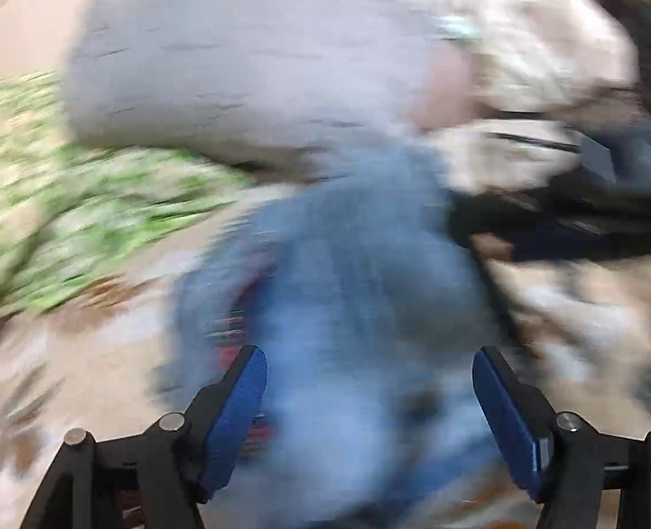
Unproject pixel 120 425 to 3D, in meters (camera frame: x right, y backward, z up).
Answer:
(-0.168, -0.229, -0.127)

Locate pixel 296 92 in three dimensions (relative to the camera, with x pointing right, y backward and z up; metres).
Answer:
(-0.038, -0.384, 0.201)

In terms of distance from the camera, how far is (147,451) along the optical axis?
0.218 feet

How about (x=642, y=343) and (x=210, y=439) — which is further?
(x=642, y=343)

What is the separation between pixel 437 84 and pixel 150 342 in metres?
0.58

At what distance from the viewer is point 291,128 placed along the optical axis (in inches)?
15.45

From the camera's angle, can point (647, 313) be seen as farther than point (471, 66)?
No

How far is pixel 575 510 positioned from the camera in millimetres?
40

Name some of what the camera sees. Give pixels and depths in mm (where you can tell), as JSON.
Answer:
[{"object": "blue denim pants", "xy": [363, 324]}, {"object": "leaf-patterned bedspread", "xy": [589, 312], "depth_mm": 246}]

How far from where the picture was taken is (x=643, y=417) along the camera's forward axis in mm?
176

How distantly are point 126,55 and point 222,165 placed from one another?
0.22m

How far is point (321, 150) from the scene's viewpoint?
40.6 centimetres

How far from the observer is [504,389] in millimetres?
85

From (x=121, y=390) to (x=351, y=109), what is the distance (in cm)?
38.1

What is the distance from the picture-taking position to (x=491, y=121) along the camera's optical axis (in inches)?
23.12

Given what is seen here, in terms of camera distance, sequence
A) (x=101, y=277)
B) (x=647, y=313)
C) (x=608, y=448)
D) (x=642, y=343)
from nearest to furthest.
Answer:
(x=608, y=448) → (x=642, y=343) → (x=647, y=313) → (x=101, y=277)

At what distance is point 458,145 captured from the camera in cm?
52.7

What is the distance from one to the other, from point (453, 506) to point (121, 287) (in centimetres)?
36.8
